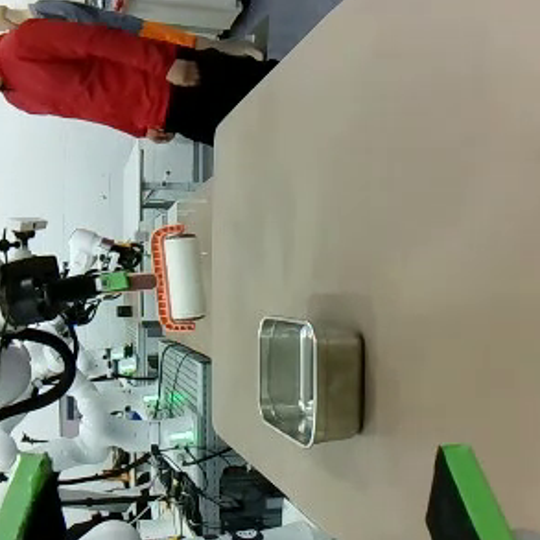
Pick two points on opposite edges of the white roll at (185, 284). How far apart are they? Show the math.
Real size ~ 10.5 cm
Opposite edges: (180, 234), (189, 319)
Size in the image = sqrt((189 - 180)**2 + (319 - 234)**2) = 85 px
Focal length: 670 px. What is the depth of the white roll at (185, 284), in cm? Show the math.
Depth = focal length * real size / size in the image = 670 * 10.5 / 85 = 82.8 cm
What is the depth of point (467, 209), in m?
0.48
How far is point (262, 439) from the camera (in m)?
0.96
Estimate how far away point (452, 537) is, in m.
0.12
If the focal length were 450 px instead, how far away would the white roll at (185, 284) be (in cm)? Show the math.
Depth = focal length * real size / size in the image = 450 * 10.5 / 85 = 55.6 cm
